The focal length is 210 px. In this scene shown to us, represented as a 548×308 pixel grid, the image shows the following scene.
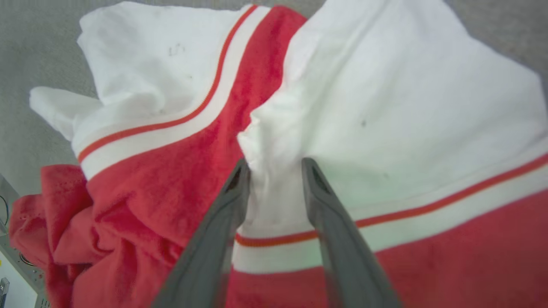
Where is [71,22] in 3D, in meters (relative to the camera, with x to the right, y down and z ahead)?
(-0.152, -0.098, 0.148)

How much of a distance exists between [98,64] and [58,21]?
5.9cm

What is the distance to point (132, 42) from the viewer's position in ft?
0.49

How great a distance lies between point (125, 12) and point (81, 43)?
0.132 feet

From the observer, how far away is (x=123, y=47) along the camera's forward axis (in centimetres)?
14.7

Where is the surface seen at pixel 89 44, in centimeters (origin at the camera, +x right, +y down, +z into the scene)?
(-13.5, -7.9, 14.8)

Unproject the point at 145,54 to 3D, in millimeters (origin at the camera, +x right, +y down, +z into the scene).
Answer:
(-90, -69, 146)

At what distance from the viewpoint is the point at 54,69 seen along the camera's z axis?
0.505 ft

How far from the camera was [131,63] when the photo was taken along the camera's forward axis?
0.14 metres

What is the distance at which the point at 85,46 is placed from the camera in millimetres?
148

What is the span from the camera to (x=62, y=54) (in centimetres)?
15.1

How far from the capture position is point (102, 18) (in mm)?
147

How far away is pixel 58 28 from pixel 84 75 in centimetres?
5.0

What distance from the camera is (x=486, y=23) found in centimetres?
9.7

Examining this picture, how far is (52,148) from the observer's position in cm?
16.4
